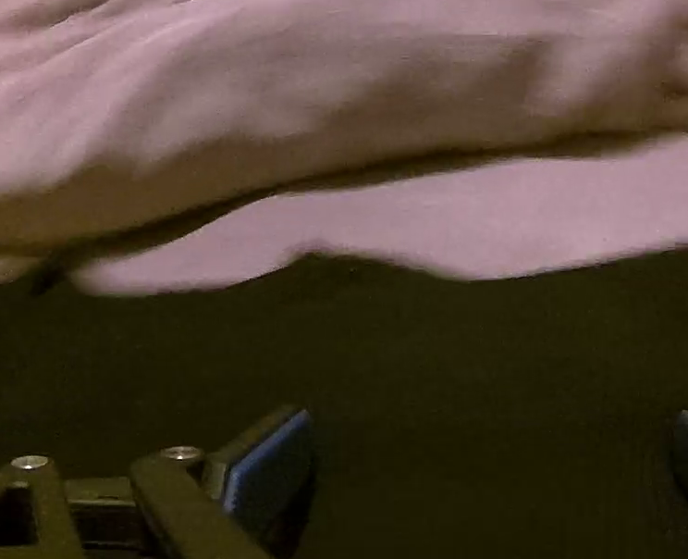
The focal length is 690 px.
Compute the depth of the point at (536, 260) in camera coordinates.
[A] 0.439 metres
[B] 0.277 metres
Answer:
B
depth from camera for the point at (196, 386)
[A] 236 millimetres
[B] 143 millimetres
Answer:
A
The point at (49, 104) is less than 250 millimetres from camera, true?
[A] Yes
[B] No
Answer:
B
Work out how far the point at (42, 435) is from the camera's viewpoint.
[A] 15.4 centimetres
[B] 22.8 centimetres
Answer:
B
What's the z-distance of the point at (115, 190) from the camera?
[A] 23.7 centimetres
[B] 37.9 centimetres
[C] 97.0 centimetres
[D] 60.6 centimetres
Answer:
B
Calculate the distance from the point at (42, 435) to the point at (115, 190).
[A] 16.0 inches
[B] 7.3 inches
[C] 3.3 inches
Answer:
B
